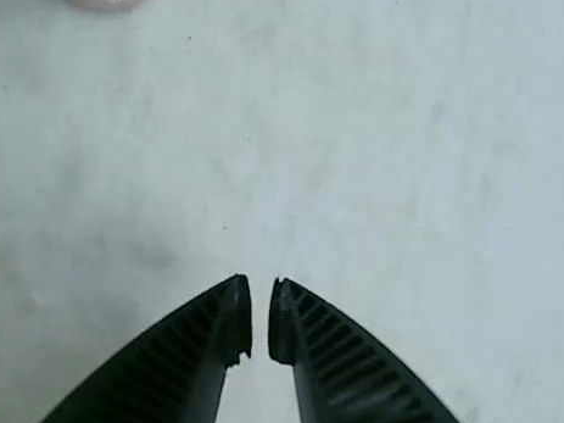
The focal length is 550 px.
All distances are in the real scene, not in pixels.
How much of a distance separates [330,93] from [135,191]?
8.9 centimetres

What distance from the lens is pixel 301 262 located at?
208 millimetres

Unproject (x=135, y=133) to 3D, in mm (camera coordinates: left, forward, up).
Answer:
(51, 195, 27)

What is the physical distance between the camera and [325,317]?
12.0 centimetres

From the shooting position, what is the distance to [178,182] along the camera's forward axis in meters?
0.198

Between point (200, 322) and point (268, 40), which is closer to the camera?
point (200, 322)

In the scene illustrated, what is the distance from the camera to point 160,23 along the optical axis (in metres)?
0.203

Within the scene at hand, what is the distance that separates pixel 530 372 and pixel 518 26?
6.47 inches

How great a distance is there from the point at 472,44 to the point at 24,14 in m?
0.188

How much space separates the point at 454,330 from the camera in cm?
23.0

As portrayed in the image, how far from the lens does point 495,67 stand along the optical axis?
0.260 m

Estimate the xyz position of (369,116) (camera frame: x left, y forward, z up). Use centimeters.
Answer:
(-3.7, 23.2, 4.0)

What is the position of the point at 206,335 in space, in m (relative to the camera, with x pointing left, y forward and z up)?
(0.016, 0.113, -0.026)

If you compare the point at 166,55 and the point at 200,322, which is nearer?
the point at 200,322

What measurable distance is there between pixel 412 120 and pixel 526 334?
4.28 inches

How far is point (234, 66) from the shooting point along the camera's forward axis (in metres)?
0.212

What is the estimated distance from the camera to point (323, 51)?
227mm

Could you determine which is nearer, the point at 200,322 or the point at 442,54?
the point at 200,322

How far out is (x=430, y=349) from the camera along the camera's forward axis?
22.4cm

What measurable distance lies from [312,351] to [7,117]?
13.4 centimetres

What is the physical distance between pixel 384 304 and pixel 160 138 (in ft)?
0.353
